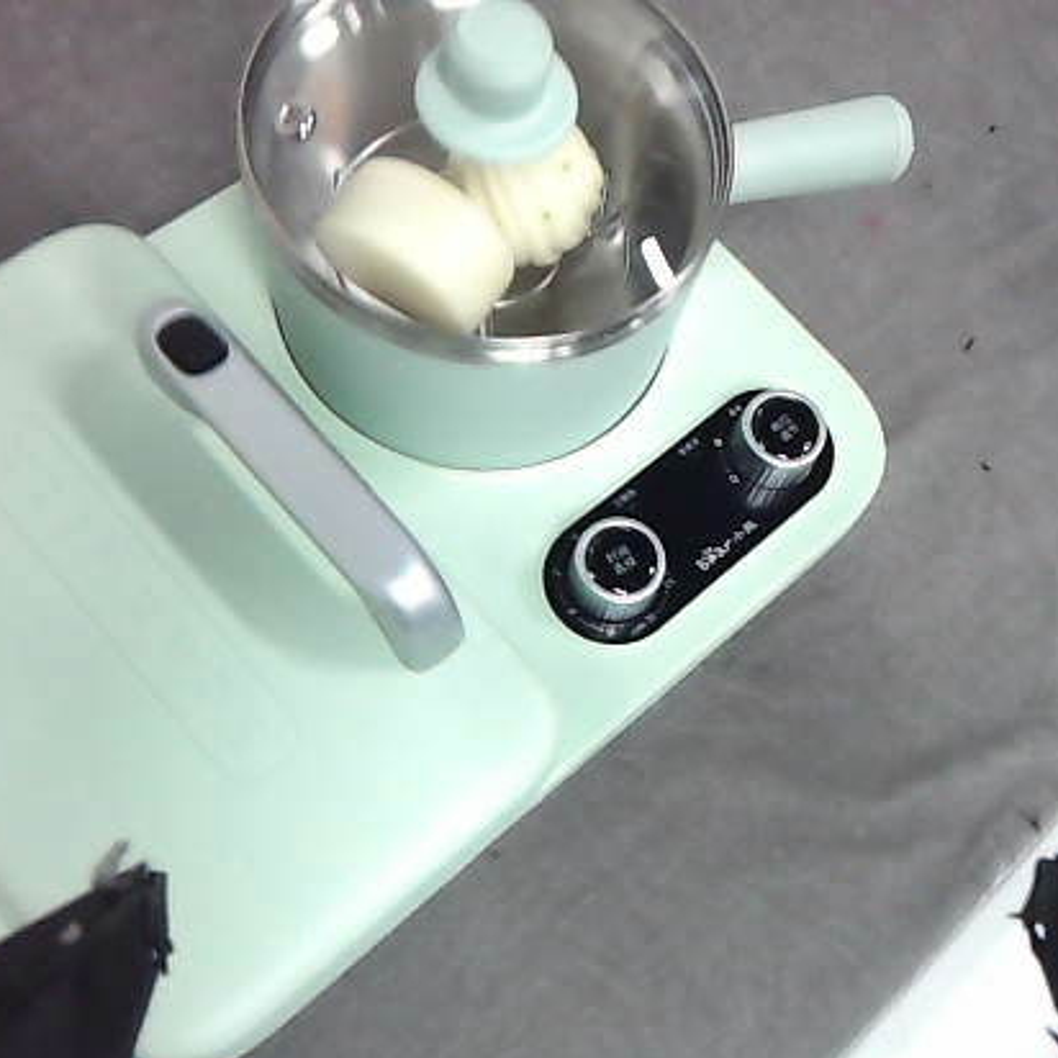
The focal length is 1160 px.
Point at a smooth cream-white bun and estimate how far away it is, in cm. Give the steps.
Location: (419, 242)
Edges: (334, 195), (503, 292)
Size in the image = √((503 - 334)² + (292 - 195)²) = 195 px
Actual size ≈ 6.1 cm
Depth = focal length × actual size / size in the image = 1160 × 6.1 / 195 = 36.3 cm
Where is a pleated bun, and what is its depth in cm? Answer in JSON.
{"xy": [532, 186], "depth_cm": 37.3}
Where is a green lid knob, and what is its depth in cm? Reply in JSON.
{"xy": [496, 83], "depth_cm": 33.8}
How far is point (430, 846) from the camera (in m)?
0.360
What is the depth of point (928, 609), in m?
0.505
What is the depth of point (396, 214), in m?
0.371
